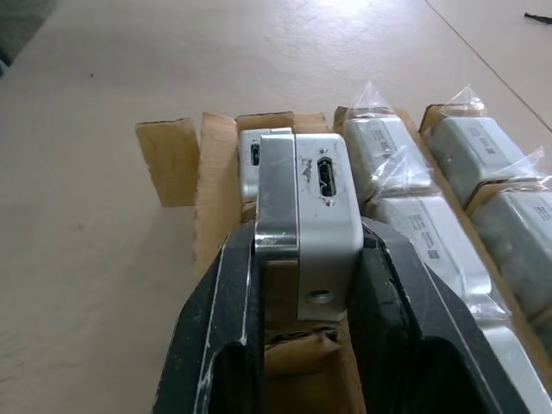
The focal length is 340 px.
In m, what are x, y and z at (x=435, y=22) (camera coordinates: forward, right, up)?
(0.299, 0.146, 0.163)

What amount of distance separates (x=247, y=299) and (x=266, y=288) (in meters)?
0.016

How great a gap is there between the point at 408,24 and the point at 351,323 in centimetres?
30.3

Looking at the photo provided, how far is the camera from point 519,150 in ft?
0.417

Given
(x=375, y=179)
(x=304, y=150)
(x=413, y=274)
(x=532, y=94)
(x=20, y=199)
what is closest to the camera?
(x=413, y=274)

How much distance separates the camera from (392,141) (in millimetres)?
129

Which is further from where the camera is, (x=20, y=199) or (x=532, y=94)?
(x=532, y=94)

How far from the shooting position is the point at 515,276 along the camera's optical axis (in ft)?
0.355

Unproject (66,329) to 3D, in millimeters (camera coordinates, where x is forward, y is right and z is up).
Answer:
(124, -75, -46)

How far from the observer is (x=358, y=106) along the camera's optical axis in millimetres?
144

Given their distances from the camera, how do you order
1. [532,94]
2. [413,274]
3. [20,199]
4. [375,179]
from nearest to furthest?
[413,274] < [375,179] < [20,199] < [532,94]

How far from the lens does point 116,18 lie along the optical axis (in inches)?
11.70

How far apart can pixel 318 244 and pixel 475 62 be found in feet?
0.856

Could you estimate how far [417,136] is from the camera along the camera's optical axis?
0.478 feet

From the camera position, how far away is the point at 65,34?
0.914ft

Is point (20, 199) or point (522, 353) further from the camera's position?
point (20, 199)

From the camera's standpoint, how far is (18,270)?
140mm

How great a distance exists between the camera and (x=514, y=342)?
84 millimetres

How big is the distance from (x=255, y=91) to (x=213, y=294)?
7.42 inches

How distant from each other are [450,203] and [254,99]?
0.142 metres

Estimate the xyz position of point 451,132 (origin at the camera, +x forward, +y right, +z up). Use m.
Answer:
(0.141, 0.075, 0.031)

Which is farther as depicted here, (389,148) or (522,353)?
(389,148)

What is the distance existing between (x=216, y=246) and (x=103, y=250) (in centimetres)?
6.8
